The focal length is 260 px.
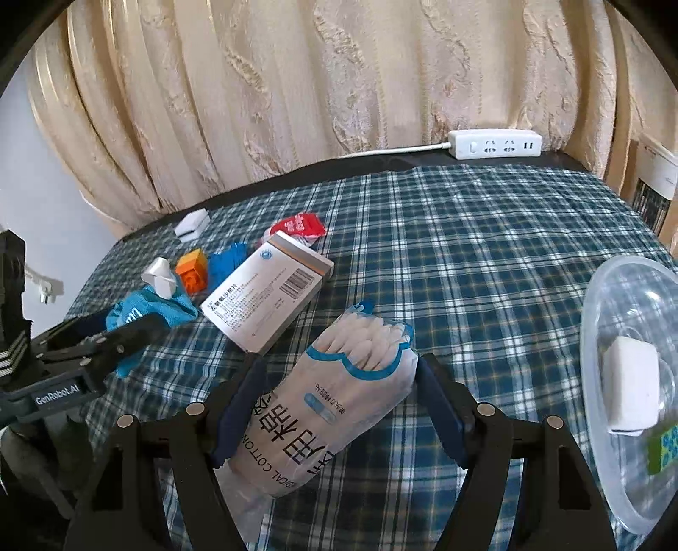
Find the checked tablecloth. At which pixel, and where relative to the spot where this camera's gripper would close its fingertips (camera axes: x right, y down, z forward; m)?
(465, 254), offset (0.111, -0.065, 0.082)

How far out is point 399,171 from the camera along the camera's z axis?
0.356m

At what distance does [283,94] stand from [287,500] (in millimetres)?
486

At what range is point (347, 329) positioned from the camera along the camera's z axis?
0.110 meters

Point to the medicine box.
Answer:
(267, 292)

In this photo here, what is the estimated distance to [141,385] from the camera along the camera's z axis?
0.192 m

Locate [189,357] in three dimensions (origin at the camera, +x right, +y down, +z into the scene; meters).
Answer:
(-0.136, 0.064, 0.205)

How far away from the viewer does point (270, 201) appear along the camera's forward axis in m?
0.382

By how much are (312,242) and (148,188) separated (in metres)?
0.474

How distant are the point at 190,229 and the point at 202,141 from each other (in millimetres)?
174

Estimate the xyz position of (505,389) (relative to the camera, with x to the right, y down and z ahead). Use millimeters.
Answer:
(101, 63, 127)

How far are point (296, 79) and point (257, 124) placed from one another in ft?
0.355

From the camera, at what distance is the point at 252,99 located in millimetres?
333

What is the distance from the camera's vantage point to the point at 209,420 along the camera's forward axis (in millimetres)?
66

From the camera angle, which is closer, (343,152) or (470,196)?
(470,196)

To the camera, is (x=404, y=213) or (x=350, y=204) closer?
(x=404, y=213)

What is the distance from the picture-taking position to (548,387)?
116mm

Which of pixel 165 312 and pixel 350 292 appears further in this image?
pixel 350 292

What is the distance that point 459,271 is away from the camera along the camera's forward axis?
200 millimetres
